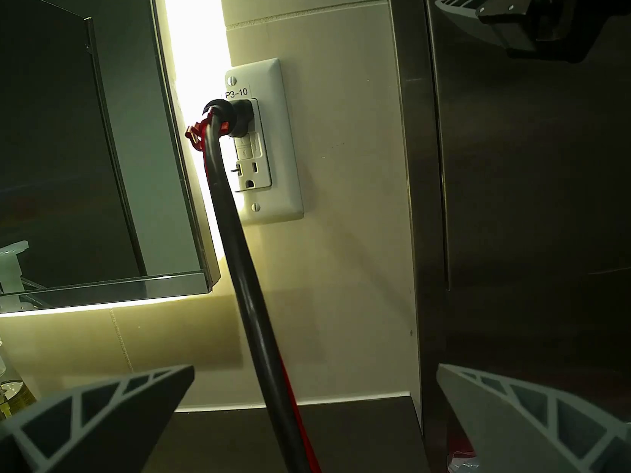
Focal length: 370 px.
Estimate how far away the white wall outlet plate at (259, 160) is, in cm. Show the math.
Physical size ≈ 12.0 cm
Opposite edges: (244, 65), (269, 222)
Size in pixels = √((269 − 244)² + (222 − 65)²) = 159 px
Distance = focal length × physical size ÷ size in pixels = 370 × 12.0 ÷ 159 = 27.9 cm
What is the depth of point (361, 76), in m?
0.27
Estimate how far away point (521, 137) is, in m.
0.27
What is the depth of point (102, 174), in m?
0.25
